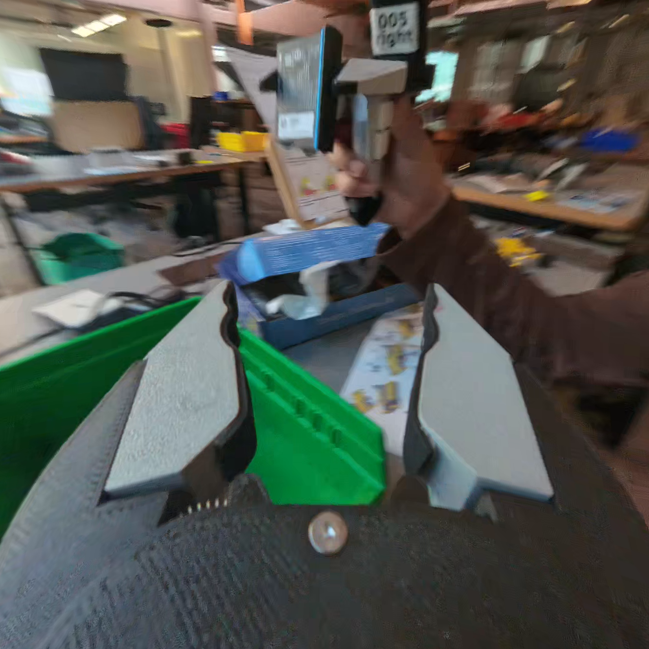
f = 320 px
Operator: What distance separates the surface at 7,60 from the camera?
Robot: I'd say 458.1 centimetres.
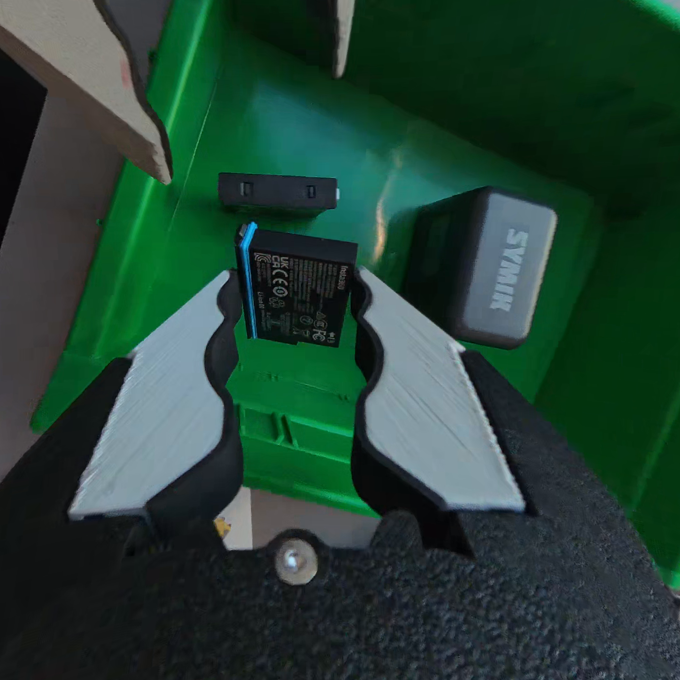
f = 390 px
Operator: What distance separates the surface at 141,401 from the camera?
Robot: I'd say 7.7 centimetres.
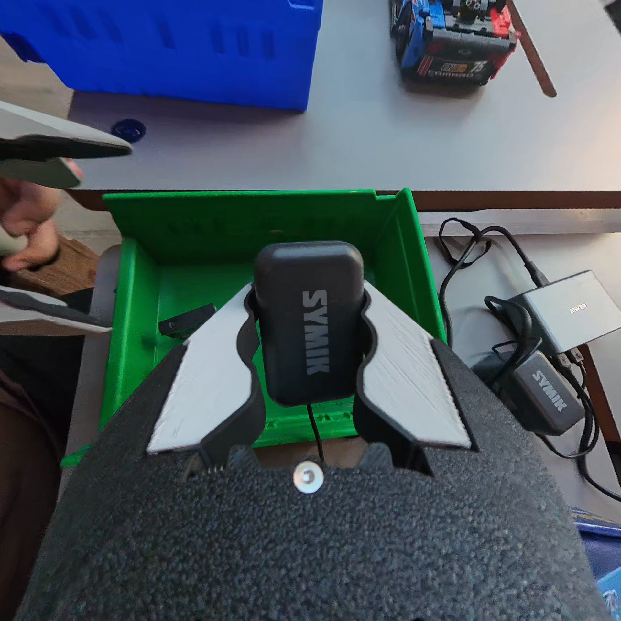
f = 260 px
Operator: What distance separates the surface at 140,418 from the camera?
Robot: I'd say 6.6 centimetres.
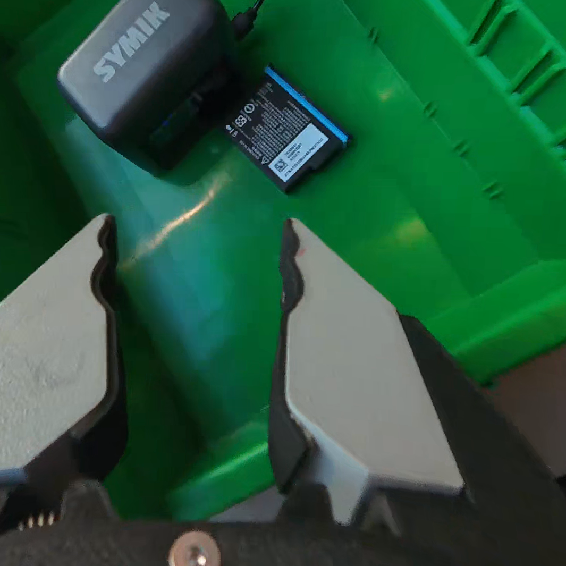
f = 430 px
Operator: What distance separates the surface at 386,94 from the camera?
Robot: I'd say 21.8 centimetres.
